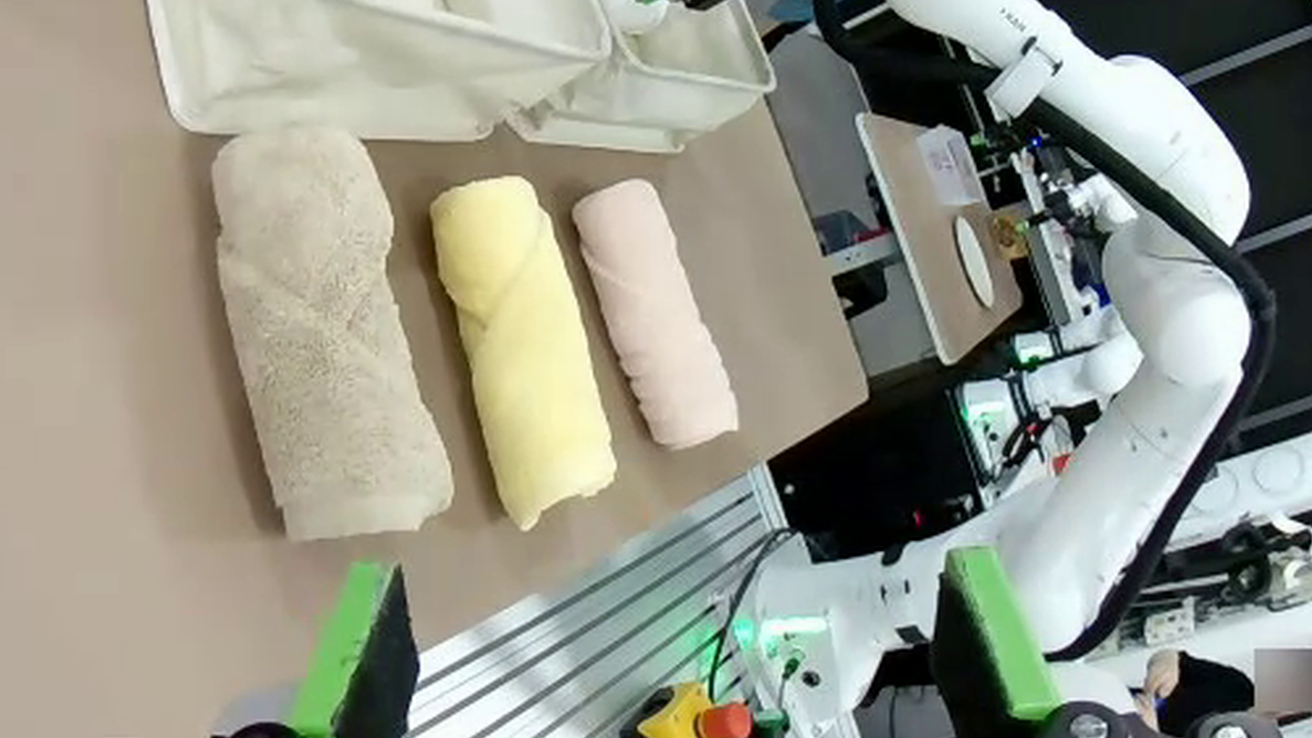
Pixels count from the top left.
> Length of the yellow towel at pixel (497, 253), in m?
around 0.21 m
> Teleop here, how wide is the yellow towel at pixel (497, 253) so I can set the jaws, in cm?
around 7 cm
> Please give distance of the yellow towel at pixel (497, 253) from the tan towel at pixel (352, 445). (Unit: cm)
around 19 cm
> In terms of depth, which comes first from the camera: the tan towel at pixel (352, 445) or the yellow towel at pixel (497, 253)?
the tan towel
